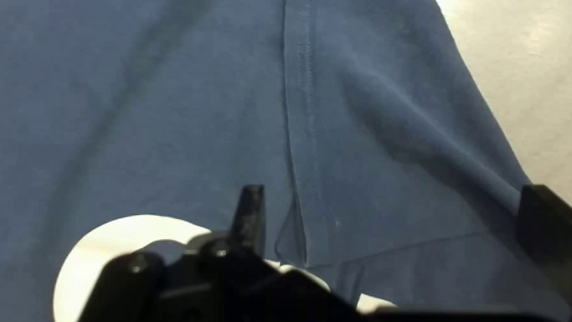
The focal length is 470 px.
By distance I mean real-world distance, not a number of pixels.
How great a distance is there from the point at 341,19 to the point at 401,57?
45mm

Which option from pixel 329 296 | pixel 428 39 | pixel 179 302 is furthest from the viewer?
pixel 428 39

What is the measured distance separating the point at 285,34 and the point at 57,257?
7.79 inches

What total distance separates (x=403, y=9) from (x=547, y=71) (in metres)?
0.114

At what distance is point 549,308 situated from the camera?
12.46 inches

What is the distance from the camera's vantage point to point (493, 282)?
0.313m

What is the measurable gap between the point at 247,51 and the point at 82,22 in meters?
0.105

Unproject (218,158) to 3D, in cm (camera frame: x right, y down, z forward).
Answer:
(-4.3, -0.2, 30.0)

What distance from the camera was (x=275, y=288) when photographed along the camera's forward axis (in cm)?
9.5

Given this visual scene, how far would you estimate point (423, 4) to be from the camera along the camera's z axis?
0.928ft

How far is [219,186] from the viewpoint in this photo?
30.0 centimetres

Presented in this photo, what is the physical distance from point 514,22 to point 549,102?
5.9cm

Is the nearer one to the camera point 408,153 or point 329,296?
point 329,296

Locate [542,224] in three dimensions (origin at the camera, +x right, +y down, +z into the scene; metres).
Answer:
(0.078, 0.019, 0.142)

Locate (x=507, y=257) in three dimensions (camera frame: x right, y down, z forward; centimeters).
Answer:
(14.6, 6.4, 31.1)

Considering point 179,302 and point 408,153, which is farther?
point 408,153

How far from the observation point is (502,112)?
31.4 cm

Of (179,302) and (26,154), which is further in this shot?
(26,154)

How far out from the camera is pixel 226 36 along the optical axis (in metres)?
0.301

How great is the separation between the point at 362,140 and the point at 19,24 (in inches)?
8.90

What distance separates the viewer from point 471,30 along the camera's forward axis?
31.0 cm

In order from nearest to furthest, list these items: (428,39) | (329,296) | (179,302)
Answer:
(329,296) → (179,302) → (428,39)

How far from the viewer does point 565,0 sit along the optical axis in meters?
0.314
